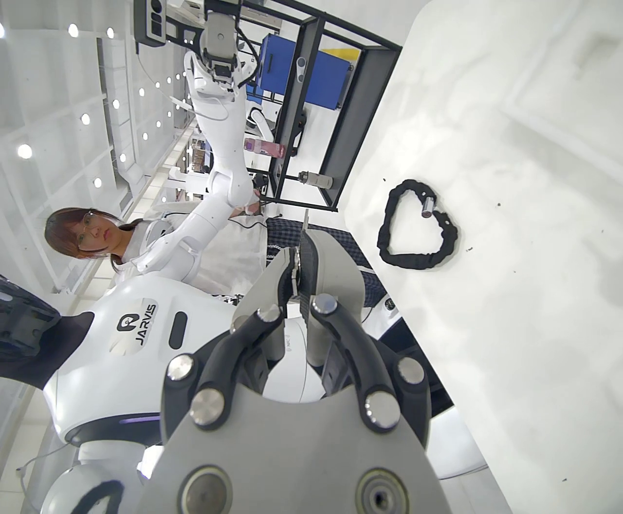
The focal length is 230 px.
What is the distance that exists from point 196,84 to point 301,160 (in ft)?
10.391

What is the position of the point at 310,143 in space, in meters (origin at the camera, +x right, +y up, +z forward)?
(0.106, 1.415, 3.163)

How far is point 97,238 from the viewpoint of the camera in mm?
753

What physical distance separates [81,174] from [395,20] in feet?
16.709

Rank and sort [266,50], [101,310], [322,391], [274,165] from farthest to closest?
[266,50] → [274,165] → [322,391] → [101,310]

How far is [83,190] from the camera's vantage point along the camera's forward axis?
3.999 meters

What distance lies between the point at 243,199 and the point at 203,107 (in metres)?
0.260

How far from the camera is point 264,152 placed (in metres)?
1.277

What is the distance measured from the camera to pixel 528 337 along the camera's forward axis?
0.300 meters

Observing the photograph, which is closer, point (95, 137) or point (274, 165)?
point (274, 165)

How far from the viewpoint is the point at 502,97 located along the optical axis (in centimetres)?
34.9

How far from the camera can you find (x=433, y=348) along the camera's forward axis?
0.444 metres

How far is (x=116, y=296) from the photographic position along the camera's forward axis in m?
0.409

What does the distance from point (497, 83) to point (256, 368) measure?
0.545 metres

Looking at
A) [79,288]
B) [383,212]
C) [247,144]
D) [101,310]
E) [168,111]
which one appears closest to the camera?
[101,310]

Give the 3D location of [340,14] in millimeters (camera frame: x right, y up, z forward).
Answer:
(433, 2582, 2412)

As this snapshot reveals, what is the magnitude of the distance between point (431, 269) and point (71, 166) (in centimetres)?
531.7

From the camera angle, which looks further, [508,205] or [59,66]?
[59,66]

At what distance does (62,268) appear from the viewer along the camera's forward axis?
3559 mm

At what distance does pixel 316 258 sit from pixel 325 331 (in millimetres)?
35

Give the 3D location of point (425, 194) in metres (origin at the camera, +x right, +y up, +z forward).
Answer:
(0.254, 0.109, 0.469)

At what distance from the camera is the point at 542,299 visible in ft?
0.948
